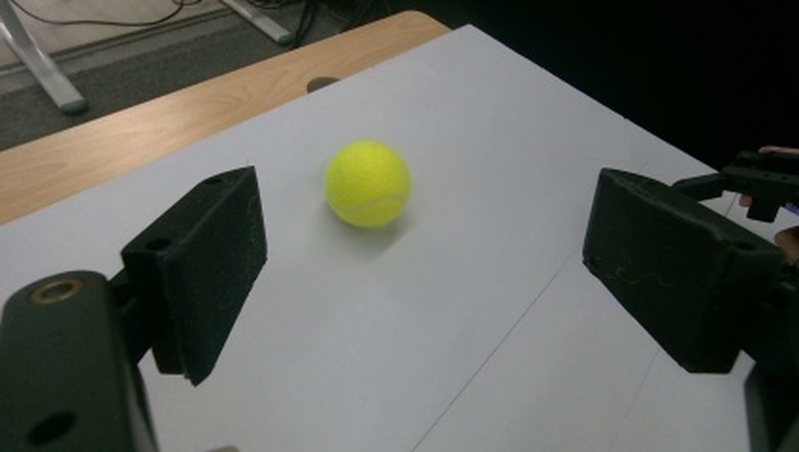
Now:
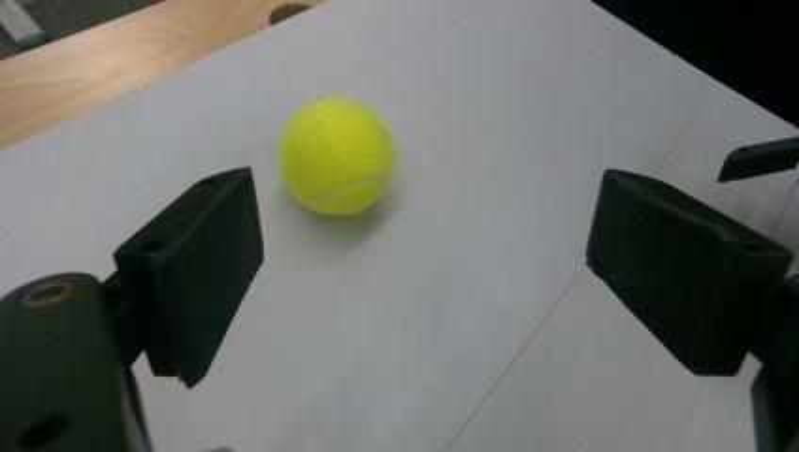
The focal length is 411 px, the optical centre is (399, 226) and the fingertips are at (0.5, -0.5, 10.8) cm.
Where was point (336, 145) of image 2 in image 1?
[371, 171]
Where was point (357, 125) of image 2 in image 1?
[386, 158]
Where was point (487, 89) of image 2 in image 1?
[482, 141]
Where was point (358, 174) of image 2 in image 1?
[386, 193]
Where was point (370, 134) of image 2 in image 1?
[395, 165]
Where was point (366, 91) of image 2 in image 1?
[385, 141]
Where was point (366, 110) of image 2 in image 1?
[392, 149]
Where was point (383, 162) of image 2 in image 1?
[404, 186]
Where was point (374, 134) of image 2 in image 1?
[397, 165]
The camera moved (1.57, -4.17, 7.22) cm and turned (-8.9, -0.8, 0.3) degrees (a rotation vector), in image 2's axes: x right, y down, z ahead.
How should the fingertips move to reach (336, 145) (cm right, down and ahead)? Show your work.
In image 1: (371, 171)
Lens distortion: small
With the camera's turn undone = (371, 171) rotated by (8.9, 0.8, -0.3) degrees = (375, 104)
Shift in y = 104 − 145 = -41 px
Pixels from centre = 104 − 226 = -122 px
Depth = (focal length × move down − pixels from centre × move ahead) / shift = (411 × (-4.17) − (-122) × 7.22) / (-41) = (-1713.87 − (-880.84)) / (-41) = -833.03 / (-41) = 20.3 cm
Right of the camera = (x − centre x) × depth / focal length = (336 − 399) × 20.3 / 411 = -3.1 cm
Down from the camera = (y − centre y) × depth / focal length = (145 − 226) × 20.3 / 411 = -4.0 cm
Offset = (right, down, depth) − fingertips = (-3.1, -4.0, 20.3) − (0.5, -0.5, 10.8) = (-3.6, -3.5, 9.5) cm
Between the fingers? no
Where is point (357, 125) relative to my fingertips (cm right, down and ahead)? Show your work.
In image 1: (386, 158)
Lens distortion: small
With the camera's turn undone = (386, 158) rotated by (8.9, 0.8, -0.3) degrees = (391, 90)
Shift in y = 90 − 125 = -35 px
Pixels from centre = 90 − 226 = -136 px
Depth = (focal length × move down − pixels from centre × move ahead) / shift = (411 × (-4.17) − (-136) × 7.22) / (-35) = (-1713.87 − (-981.92)) / (-35) = -731.95 / (-35) = 20.9 cm
Right of the camera = (x − centre x) × depth / focal length = (357 − 399) × 20.9 / 411 = -2.1 cm
Down from the camera = (y − centre y) × depth / focal length = (125 − 226) × 20.9 / 411 = -5.1 cm
Offset = (right, down, depth) − fingertips = (-2.1, -5.1, 20.9) − (0.5, -0.5, 10.8) = (-2.6, -4.6, 10.1) cm
Between the fingers? no
